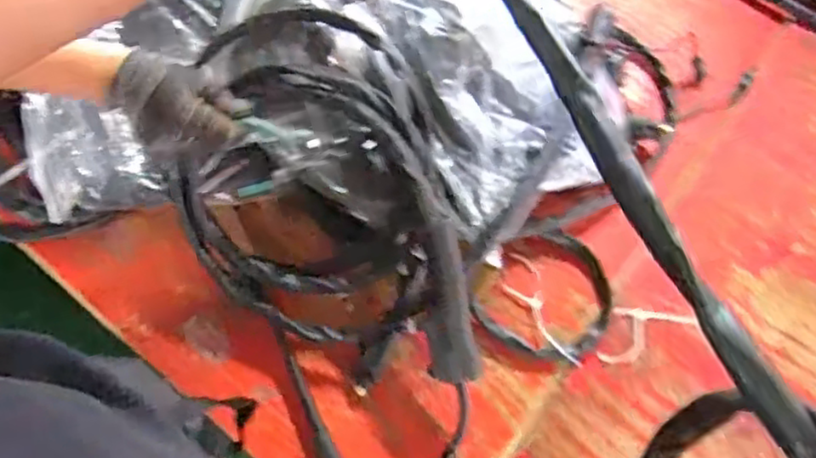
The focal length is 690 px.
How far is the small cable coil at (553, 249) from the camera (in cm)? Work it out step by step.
Edge pixels: (473, 297), (613, 298)
Actual span ≈ 15.5 cm
Apparent span = √((613 − 473)² + (298 − 297)²) = 140 px
Distance = focal length × actual span ÷ apparent span = 690 × 15.5 ÷ 140 = 76.4 cm
